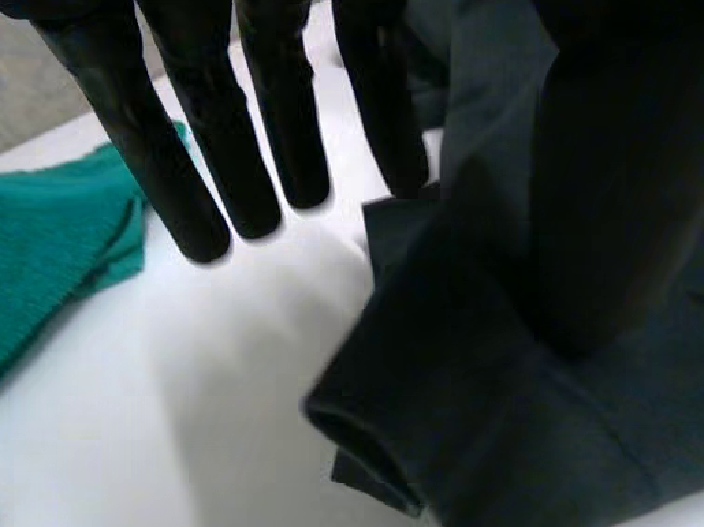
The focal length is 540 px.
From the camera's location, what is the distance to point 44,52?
547mm

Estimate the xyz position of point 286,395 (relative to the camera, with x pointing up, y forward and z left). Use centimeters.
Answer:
(-4.7, 19.1, 2.3)

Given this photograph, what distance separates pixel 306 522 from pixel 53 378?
0.456 ft

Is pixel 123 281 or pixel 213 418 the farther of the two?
pixel 123 281

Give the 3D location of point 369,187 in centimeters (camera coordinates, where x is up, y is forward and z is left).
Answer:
(3.9, 27.9, -0.9)

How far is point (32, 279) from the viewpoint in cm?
24.6

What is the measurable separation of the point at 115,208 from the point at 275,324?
4.68 inches

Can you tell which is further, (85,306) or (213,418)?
(85,306)

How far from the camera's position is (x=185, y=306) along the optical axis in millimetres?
242

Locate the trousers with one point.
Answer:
(570, 437)

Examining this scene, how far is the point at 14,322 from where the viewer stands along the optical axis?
0.773ft

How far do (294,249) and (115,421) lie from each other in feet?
0.349

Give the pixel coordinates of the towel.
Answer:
(7, 272)

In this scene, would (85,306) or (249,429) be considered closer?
(249,429)

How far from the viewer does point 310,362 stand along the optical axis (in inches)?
7.89

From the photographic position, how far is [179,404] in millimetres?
198

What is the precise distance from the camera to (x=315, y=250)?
25.1cm

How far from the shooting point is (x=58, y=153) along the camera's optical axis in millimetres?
517

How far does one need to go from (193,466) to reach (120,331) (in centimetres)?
8.9
